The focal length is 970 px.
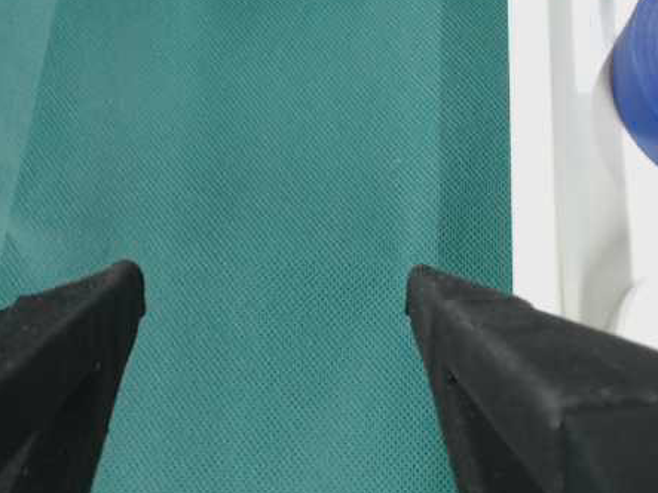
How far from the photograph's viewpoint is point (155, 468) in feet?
0.810

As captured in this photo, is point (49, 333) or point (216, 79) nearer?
point (49, 333)

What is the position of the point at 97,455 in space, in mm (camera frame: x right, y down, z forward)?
(-32, 29, 132)

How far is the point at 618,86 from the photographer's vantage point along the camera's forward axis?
11.16 inches

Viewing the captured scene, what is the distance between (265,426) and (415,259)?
62 mm

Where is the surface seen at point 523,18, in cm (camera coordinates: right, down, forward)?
(5.0, -5.9, 25.1)

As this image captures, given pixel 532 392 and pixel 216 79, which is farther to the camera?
pixel 216 79

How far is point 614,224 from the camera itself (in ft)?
0.899

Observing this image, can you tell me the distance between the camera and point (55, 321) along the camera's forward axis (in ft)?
0.381

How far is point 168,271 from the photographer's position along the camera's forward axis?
0.873 ft

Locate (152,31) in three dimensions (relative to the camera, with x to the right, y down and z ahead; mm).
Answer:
(-54, -65, 293)

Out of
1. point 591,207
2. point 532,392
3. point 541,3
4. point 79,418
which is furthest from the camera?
point 591,207

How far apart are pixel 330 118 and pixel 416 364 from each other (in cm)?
7.7

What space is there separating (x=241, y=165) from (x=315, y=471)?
8.9cm

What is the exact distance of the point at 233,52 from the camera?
29.1cm

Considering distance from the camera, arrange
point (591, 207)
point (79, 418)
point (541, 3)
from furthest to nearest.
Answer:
point (591, 207) > point (541, 3) > point (79, 418)

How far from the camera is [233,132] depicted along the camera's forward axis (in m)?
0.282

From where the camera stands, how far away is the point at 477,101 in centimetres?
28.8

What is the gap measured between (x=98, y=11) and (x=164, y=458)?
138 mm

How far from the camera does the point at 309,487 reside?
247 mm

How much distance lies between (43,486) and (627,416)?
0.072 metres

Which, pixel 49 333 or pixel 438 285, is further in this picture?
pixel 438 285

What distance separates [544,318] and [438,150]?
6.52 inches
